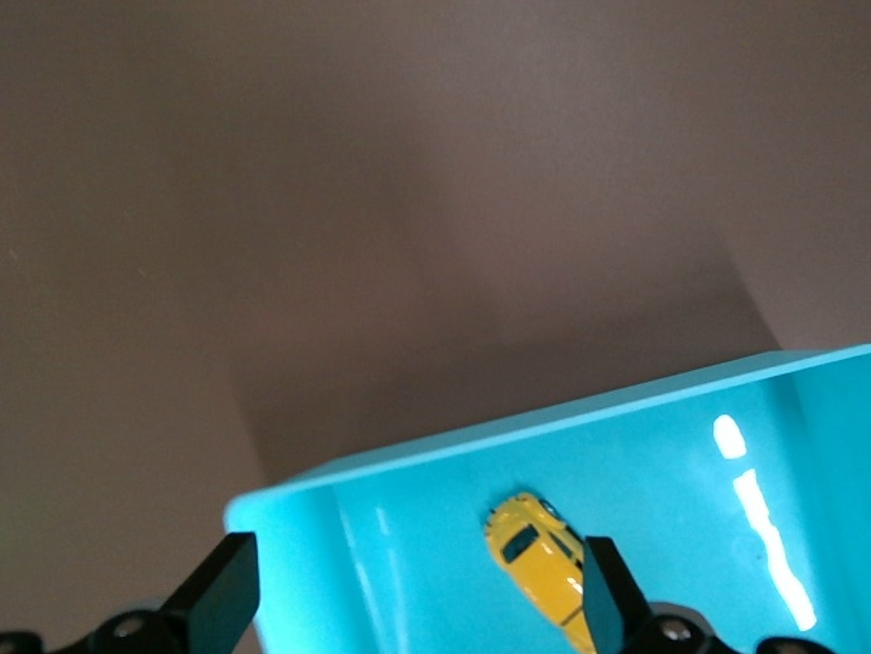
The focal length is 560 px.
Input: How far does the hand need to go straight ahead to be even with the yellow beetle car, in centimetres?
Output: The approach depth from the fingertips to the yellow beetle car is about 14.7 cm.
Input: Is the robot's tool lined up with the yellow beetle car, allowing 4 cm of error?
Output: no
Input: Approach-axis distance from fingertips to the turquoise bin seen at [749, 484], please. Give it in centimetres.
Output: Looking down the gripper's axis, the fingertips are behind the turquoise bin by 16.1 cm.
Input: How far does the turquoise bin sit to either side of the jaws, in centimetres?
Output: Lining my fingers up with the turquoise bin takes a sideways move of 18.5 cm to the right.
